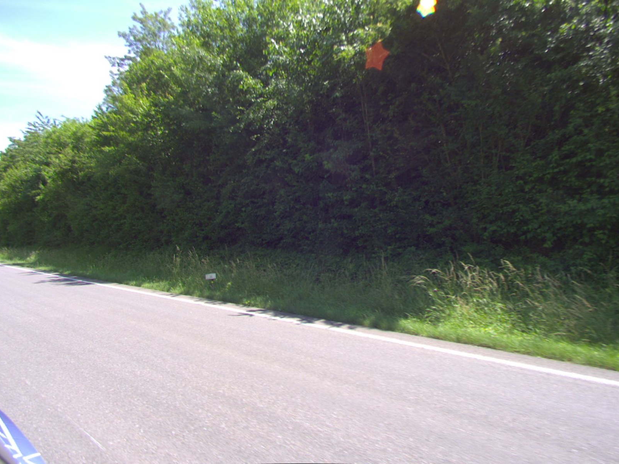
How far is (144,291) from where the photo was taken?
11192 mm

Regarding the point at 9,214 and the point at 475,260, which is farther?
the point at 9,214

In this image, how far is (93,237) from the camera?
26.8m

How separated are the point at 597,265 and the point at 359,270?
18.1ft

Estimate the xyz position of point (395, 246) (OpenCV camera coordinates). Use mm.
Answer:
(2771, 442, 12395)

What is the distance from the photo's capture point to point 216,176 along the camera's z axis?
1784cm

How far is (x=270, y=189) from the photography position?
14.1 m

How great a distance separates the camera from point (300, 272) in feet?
36.6

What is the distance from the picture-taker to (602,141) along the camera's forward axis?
8.04 meters

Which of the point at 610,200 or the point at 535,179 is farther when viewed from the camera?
the point at 535,179

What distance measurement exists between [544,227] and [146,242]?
19.3m

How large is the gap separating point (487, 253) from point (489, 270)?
132cm

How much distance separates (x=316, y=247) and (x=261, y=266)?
229 cm

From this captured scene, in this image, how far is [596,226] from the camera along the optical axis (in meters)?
7.70

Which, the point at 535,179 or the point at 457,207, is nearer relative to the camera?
the point at 535,179

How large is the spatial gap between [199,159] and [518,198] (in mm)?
13008

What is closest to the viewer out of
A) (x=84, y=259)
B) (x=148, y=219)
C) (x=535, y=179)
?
(x=535, y=179)

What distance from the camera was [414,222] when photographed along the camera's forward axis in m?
11.3

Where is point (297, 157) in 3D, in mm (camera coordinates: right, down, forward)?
(-422, -2487, 13318)

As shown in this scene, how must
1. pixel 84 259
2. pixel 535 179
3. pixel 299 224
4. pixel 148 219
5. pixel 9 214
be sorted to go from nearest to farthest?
pixel 535 179, pixel 299 224, pixel 148 219, pixel 84 259, pixel 9 214

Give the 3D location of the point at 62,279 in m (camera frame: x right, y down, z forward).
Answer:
(-9.78, 1.83, 15.23)

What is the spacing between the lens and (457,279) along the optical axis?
9.07m

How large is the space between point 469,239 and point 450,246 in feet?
2.74
